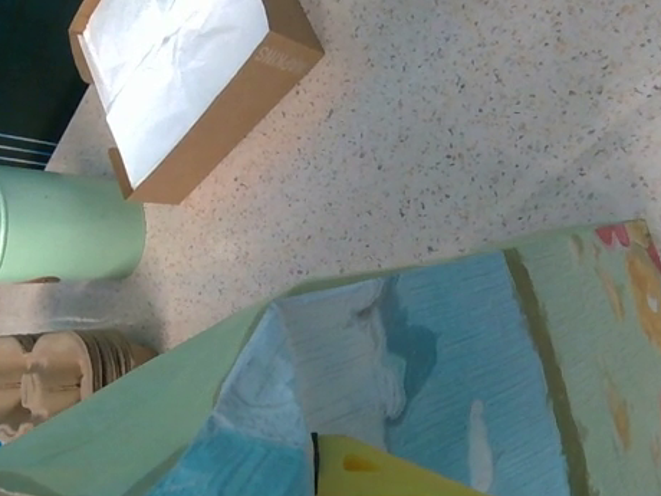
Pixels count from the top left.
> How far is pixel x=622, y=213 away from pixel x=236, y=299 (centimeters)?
The distance is about 29.9 centimeters.
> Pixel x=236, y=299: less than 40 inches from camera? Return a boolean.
true
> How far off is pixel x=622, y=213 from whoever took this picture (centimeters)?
The camera is 29.6 centimeters from pixel x=622, y=213.
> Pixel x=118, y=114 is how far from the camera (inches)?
The depth is 19.5 inches.
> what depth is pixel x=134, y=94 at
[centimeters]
Its depth is about 48.6 centimeters.
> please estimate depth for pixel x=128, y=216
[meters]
Pixel x=128, y=216 sits about 0.547 meters away.
